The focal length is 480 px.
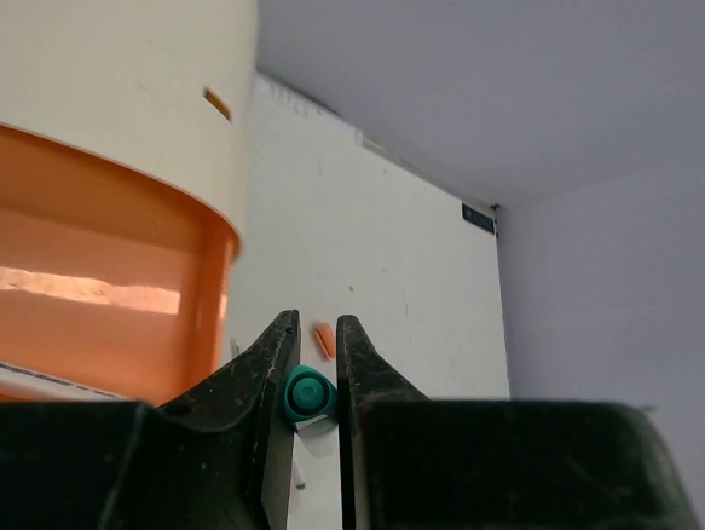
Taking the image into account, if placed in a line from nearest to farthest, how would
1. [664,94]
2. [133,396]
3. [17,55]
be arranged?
1. [17,55]
2. [133,396]
3. [664,94]

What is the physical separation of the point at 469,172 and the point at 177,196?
665 millimetres

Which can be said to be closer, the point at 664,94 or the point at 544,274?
the point at 664,94

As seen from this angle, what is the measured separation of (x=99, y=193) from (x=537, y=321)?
0.820m

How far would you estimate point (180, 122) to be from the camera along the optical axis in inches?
8.26

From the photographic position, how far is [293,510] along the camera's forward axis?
0.489 m

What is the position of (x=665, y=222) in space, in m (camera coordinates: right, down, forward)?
(0.509, -0.070, 0.782)

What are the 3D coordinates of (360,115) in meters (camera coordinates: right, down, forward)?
(0.012, -0.215, 0.686)

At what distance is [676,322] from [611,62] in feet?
1.364

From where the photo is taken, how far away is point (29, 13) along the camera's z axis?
0.566 feet

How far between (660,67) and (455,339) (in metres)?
0.451

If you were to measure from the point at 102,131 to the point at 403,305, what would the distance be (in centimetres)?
54.5

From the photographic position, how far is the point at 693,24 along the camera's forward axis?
526mm

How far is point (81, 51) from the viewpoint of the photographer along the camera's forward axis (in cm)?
18.2

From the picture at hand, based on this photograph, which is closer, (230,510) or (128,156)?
(230,510)

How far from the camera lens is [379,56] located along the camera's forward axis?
0.572 metres

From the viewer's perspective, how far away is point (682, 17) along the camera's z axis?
1.696 ft

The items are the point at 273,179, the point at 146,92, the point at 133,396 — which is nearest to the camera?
the point at 146,92

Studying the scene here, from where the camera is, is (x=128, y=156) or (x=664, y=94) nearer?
(x=128, y=156)

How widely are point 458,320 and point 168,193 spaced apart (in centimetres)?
59.7

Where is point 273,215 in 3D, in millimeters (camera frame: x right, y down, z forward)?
(-92, -57, 555)

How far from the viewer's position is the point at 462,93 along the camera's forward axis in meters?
0.638

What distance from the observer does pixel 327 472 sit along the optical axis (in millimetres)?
529
